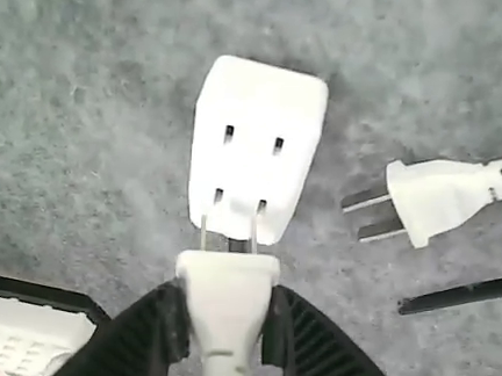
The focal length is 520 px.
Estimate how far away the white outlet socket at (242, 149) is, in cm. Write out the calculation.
Real size ≈ 3.2 cm
Edge pixels: (192, 137), (309, 166)
Size in pixels = √((309 − 192)² + (166 − 137)²) = 121 px
Depth = focal length × real size ÷ size in pixels = 520 × 3.2 ÷ 121 = 13.8 cm
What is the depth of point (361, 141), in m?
0.150
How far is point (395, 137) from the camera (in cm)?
14.8
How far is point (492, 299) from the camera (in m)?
0.175
